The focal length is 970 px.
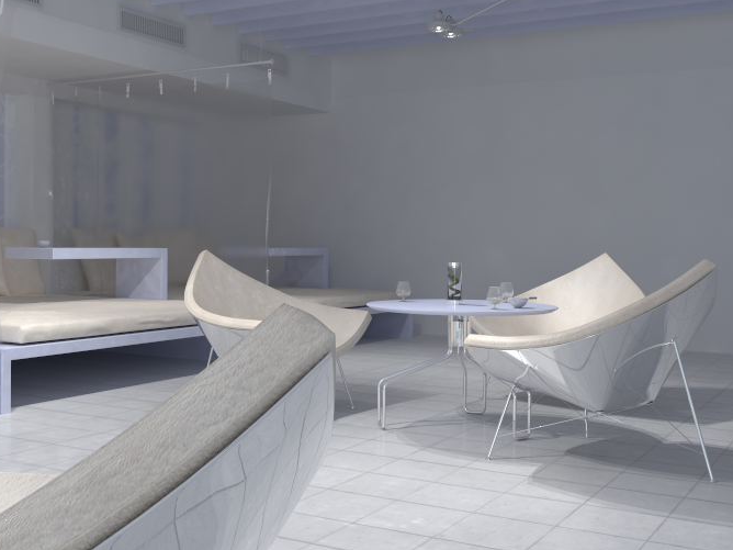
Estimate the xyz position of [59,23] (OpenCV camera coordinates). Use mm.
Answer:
(-1922, -1576, 5959)

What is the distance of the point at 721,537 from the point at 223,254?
4.29 meters

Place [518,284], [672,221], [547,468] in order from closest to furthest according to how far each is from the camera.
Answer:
[547,468], [672,221], [518,284]

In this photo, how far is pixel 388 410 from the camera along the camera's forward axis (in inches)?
185

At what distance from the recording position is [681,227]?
7.60 metres

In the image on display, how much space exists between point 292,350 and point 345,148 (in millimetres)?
8332

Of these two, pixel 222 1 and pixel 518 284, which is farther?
pixel 518 284

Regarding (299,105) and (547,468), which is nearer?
(547,468)

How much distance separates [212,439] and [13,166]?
7.07 metres

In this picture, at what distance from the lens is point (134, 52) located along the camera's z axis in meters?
6.58

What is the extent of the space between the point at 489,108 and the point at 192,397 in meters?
7.85

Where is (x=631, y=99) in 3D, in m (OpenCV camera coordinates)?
(2.07, -1.37, 7.74)

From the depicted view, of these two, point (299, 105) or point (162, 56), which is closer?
point (162, 56)

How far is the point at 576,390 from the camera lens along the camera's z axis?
347cm

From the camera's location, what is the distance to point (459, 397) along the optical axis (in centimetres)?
511

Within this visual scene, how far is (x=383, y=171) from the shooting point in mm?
8762

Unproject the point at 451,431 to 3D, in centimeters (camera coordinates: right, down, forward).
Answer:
(36, 67, 419)

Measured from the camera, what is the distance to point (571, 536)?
274 centimetres

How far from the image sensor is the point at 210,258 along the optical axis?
475 centimetres

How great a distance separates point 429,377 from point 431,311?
79.7 inches

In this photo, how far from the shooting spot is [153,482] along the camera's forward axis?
62 centimetres

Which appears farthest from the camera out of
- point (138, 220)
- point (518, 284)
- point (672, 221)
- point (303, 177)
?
point (303, 177)

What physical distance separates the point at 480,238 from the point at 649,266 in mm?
1401
